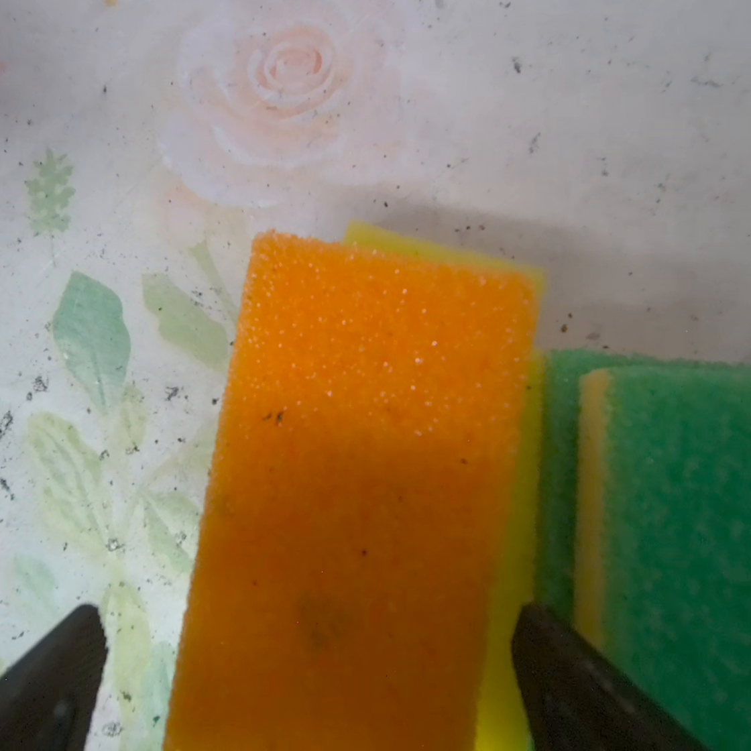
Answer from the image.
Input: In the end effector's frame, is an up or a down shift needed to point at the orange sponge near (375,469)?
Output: up
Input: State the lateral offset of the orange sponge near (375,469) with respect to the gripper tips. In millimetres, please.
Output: 14 millimetres to the right
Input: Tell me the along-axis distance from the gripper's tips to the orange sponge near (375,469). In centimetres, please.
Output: 1.7 centimetres
